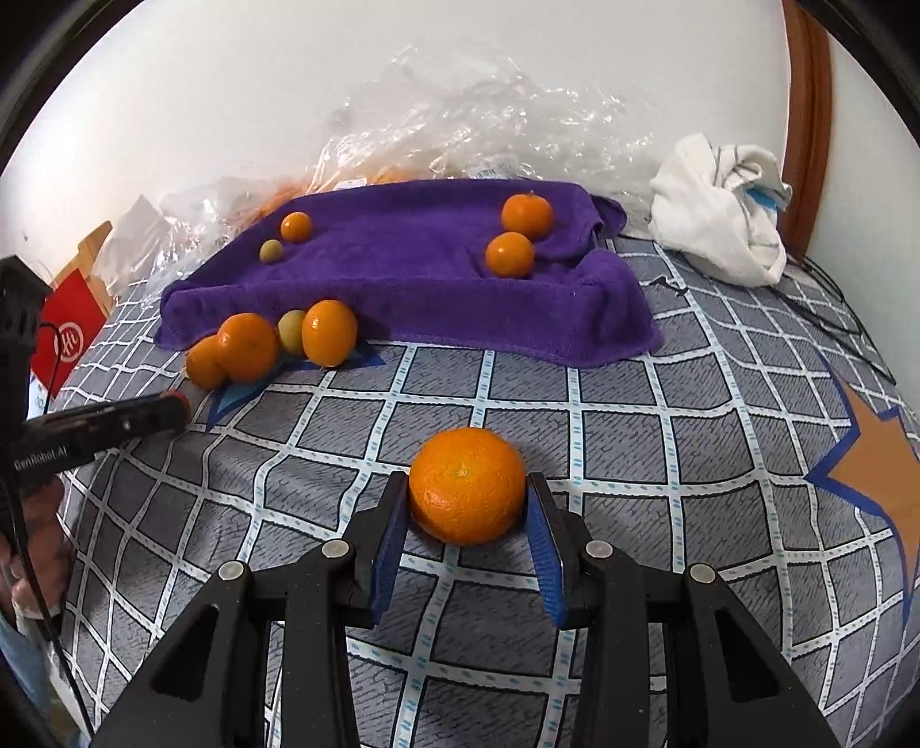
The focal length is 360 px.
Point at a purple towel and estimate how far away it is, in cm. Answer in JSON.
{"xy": [397, 253], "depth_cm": 26.8}
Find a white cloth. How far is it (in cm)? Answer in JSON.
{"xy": [717, 201], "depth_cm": 19.1}
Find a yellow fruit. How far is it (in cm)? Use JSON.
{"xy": [292, 323], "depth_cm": 18.6}
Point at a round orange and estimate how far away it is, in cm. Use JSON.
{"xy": [467, 476], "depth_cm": 10.3}
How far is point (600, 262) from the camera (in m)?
0.171
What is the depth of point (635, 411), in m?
0.148
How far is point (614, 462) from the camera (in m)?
0.133
